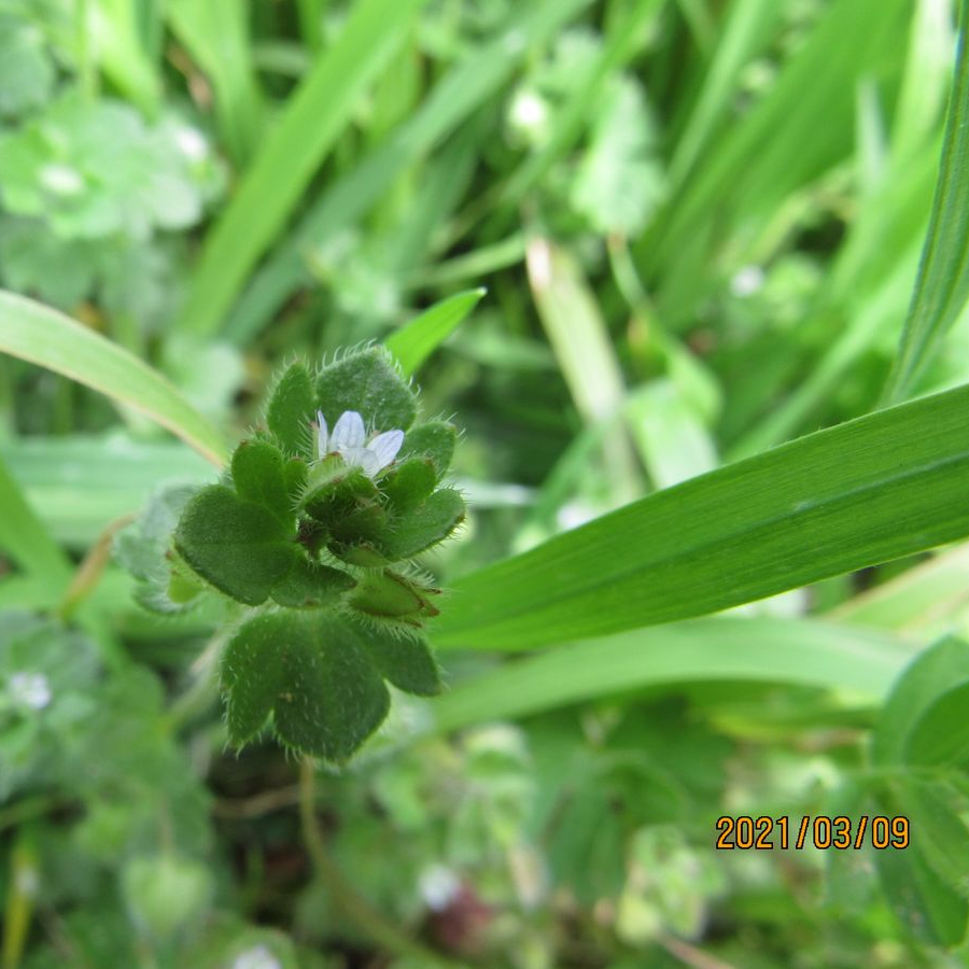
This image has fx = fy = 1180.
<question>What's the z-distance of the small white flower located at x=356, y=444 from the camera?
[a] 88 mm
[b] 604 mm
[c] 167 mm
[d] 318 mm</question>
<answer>[a] 88 mm</answer>
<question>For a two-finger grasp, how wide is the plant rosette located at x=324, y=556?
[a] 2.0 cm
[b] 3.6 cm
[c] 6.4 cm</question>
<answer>[a] 2.0 cm</answer>
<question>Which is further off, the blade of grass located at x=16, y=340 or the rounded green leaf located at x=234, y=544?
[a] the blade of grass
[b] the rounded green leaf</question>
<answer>[a] the blade of grass</answer>
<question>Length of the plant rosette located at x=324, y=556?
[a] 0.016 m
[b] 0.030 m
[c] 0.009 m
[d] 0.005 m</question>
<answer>[b] 0.030 m</answer>
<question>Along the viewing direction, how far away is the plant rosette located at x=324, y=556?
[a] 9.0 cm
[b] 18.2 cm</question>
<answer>[a] 9.0 cm</answer>
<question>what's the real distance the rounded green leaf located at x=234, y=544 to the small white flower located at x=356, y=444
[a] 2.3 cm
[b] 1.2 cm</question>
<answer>[b] 1.2 cm</answer>
